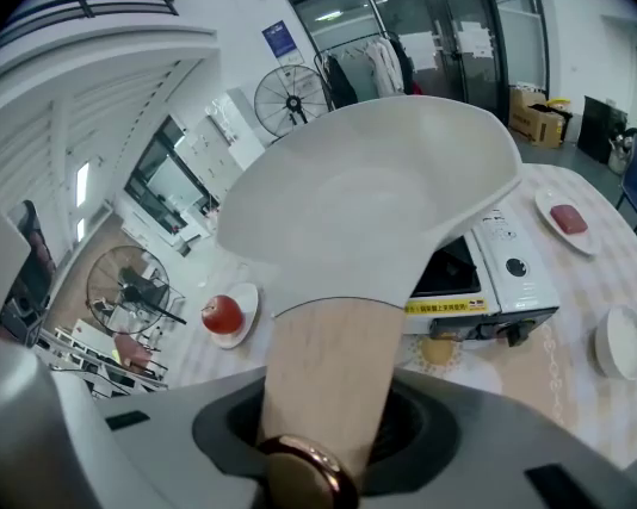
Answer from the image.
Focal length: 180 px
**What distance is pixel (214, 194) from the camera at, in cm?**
about 319.3 centimeters

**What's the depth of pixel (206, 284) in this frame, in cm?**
about 290.6 centimeters

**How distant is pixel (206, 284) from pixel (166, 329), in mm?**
about 1421 millimeters

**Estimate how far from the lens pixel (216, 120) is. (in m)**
about 2.233 meters

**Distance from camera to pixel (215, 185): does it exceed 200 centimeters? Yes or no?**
yes

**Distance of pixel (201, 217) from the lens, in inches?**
about 160.1 inches

